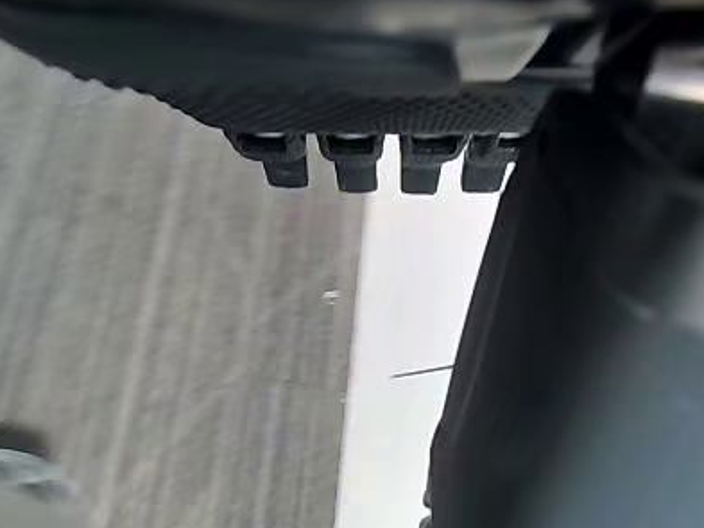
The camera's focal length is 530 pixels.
At what distance from the camera does the point at (391, 435) appear? (Unit: centimeters) Just the number. -> 61.8
I'm trying to figure out if the point at (187, 439) or the point at (690, 498) is closer to the camera. Which? -> point at (690, 498)
Let me know the depth of the point at (79, 190). (Unit: centimeters) Just the number. -> 61.5
Give me the direct distance from the point at (690, 498) to the point at (79, 190). (Unit: centimeters) Just the number. -> 66.7
Judging from the image, how far is the point at (52, 321) from the point at (187, 439)? (Unit: centimeters) Just the number. -> 18.8
How far from the camera would you say the point at (303, 502) is? (Unit: centimeters) Just the number. -> 65.5
Give me the range from the camera to the point at (58, 301). (Unit: centimeters) Just the number. -> 57.7
